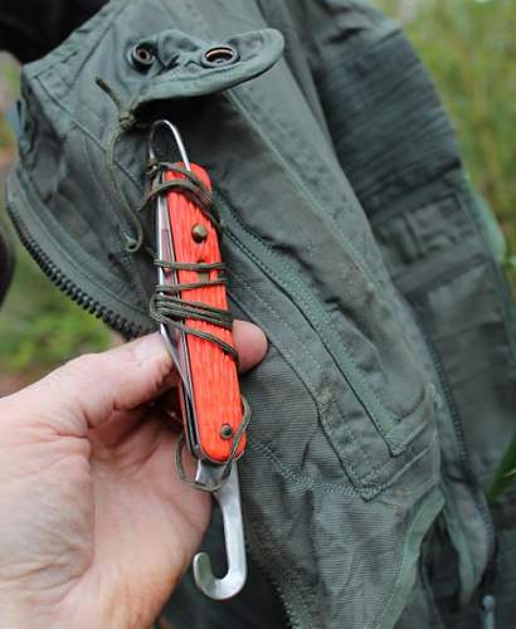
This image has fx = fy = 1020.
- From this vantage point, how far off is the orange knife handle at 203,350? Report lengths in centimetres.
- 36.8 centimetres
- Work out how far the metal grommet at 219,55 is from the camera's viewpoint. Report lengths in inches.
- 14.9 inches
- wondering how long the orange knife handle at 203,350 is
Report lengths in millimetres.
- 108 millimetres
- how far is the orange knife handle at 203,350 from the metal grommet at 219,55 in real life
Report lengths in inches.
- 4.3 inches
